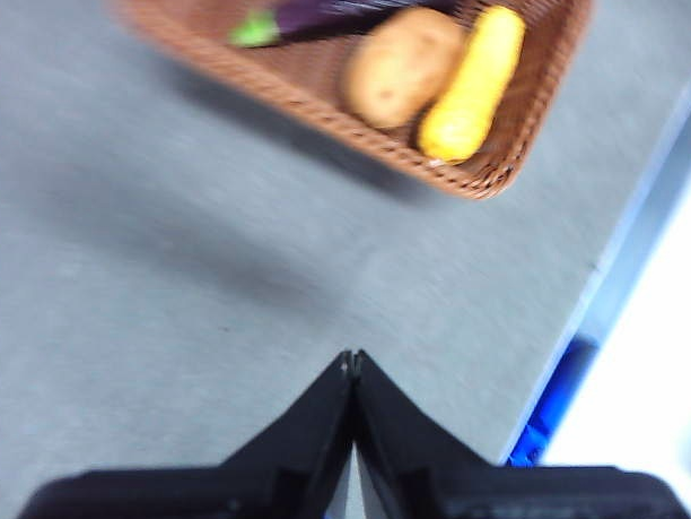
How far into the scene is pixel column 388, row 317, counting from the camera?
17.6 inches

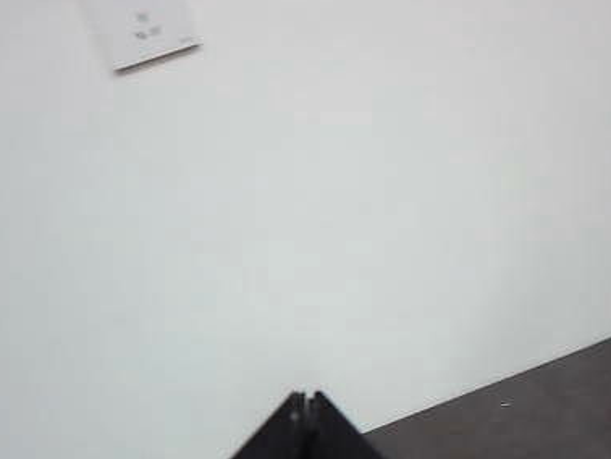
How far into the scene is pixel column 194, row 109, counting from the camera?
28.4 inches

